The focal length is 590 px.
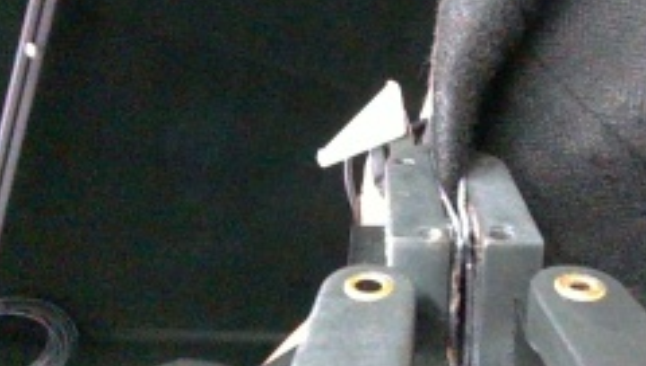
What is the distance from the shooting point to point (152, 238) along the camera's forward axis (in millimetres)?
1277

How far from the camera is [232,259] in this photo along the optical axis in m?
1.363

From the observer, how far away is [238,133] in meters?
1.241

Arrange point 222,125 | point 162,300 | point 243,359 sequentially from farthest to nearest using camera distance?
point 243,359 > point 162,300 > point 222,125

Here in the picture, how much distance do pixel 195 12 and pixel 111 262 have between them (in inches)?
21.44

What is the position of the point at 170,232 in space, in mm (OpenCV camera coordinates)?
(-316, 104, 1287)

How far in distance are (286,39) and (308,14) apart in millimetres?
66

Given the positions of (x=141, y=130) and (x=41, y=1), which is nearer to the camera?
(x=41, y=1)

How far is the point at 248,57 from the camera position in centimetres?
118.0

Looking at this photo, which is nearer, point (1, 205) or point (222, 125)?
point (1, 205)

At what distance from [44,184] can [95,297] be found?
0.277 metres

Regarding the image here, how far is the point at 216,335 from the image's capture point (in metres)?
1.433

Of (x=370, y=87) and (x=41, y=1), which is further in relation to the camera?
(x=370, y=87)

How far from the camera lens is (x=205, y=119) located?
1205 millimetres

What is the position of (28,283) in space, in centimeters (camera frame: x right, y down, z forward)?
(-57.6, 19.8, 123.5)

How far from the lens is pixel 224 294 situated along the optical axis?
4.585ft

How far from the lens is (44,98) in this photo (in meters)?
1.090

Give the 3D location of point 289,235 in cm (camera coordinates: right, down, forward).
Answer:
(-7.4, 12.1, 138.8)

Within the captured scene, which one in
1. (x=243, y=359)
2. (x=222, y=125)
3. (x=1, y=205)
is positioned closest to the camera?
(x=1, y=205)

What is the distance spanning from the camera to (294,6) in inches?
45.90

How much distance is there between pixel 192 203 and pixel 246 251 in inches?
7.01

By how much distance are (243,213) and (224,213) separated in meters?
0.041

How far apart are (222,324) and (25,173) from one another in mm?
551
